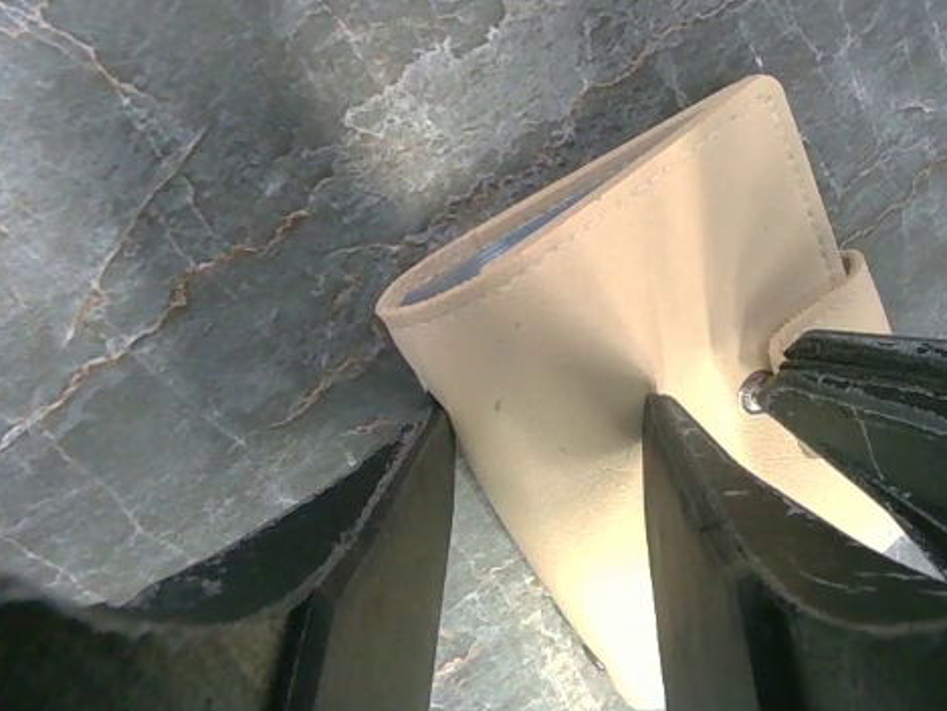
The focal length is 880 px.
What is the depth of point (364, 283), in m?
0.14
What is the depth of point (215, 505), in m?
0.14
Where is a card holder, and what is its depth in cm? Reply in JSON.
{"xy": [645, 281], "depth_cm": 13.9}
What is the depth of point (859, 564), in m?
0.08
